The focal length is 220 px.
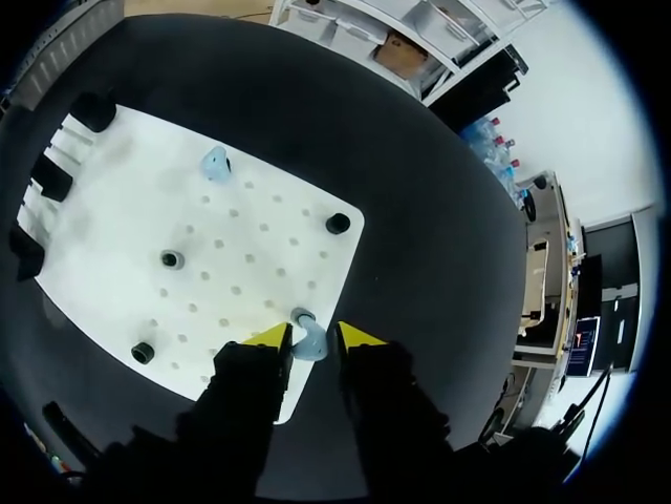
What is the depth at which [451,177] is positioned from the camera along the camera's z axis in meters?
0.210

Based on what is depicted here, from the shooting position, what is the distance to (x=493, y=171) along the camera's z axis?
1043 mm

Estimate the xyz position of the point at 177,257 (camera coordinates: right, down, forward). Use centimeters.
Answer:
(-7.5, 0.7, 9.8)

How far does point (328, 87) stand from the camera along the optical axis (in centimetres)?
16.9

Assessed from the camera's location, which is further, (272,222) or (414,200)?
(414,200)

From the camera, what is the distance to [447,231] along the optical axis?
0.632 ft

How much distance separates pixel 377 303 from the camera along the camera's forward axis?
15.3 centimetres

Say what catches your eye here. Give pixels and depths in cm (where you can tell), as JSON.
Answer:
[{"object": "board", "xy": [115, 211]}, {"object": "small pale blue earbud", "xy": [310, 339], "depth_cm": 9.4}]

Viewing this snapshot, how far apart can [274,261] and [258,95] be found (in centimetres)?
13.4

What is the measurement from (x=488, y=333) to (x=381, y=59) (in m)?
1.629

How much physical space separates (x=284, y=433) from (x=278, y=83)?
0.276 metres

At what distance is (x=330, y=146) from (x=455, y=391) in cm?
28.3

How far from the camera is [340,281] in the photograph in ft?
0.455

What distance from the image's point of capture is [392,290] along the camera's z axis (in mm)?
159

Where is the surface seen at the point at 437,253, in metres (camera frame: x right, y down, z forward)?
(0.105, 0.008, 0.183)

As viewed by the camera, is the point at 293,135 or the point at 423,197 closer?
the point at 293,135

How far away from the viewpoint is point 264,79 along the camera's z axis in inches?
5.81

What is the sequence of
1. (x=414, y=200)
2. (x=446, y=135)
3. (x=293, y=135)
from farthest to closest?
(x=446, y=135) > (x=414, y=200) > (x=293, y=135)
